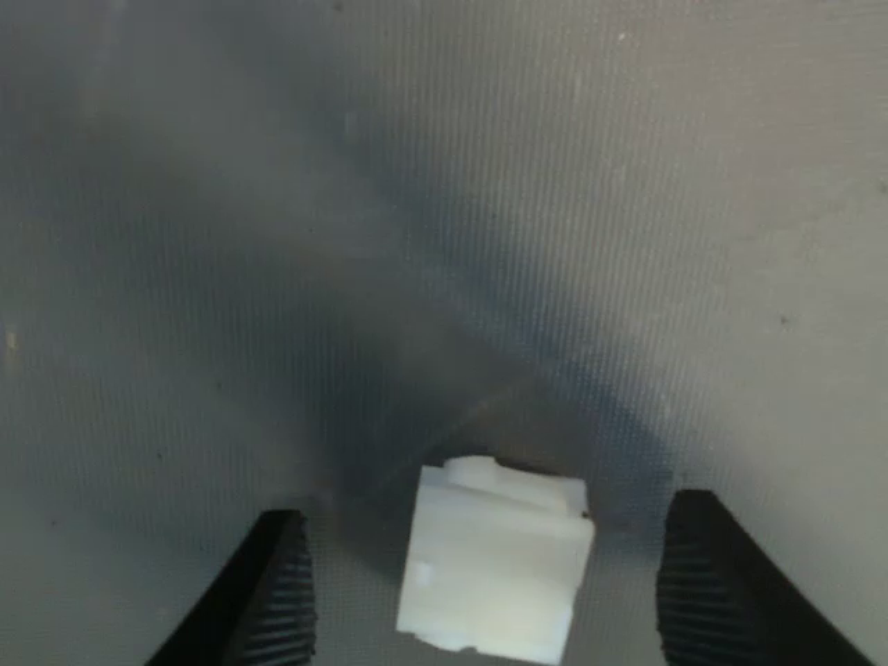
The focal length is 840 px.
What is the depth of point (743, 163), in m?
0.107
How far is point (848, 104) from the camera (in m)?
0.105
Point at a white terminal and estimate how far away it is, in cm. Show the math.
Location: (501, 537)
Endpoints: (410, 544), (582, 572)
Size in the image = √((582 - 410)² + (572 - 544)²) = 174 px
Actual size ≈ 2.4 cm
Distance from the camera = focal length × actual size / size in the image = 840 × 2.4 / 174 = 11.6 cm
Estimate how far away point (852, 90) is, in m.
0.104
